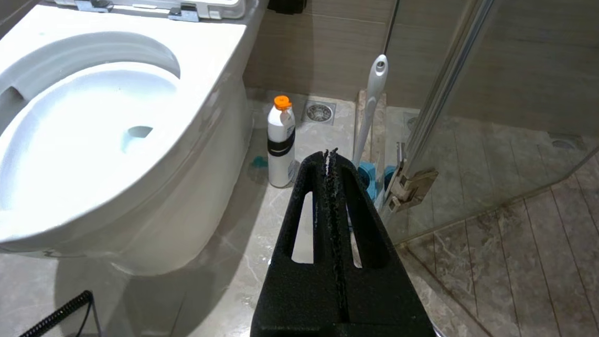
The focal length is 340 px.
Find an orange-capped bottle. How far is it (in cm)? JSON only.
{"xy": [280, 143], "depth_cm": 76.3}
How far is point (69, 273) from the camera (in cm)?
76.6
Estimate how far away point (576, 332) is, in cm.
66.1
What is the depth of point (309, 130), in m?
1.01
